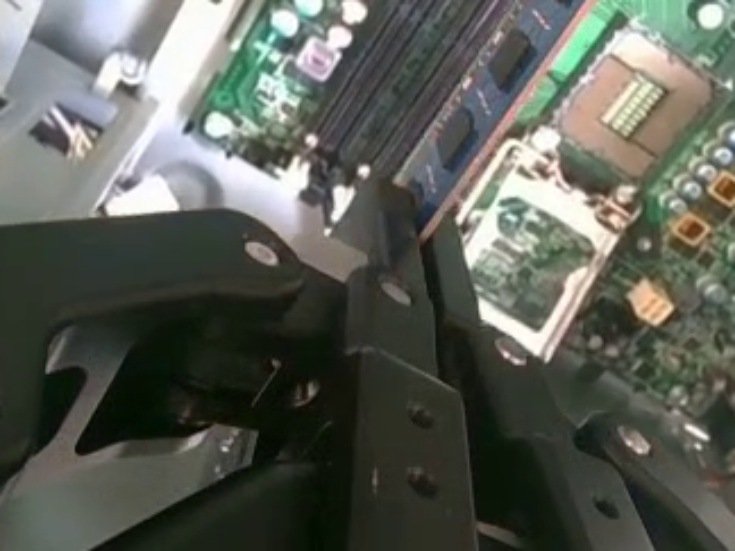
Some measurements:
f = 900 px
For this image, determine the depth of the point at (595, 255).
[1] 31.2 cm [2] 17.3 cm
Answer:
[1] 31.2 cm
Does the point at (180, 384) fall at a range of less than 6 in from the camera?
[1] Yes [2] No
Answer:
[1] Yes
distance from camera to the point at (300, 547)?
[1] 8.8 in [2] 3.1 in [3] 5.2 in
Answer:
[2] 3.1 in
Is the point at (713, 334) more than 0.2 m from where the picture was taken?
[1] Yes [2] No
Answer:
[1] Yes
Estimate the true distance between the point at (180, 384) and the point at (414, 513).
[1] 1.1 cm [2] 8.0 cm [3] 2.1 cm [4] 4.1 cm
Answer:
[4] 4.1 cm
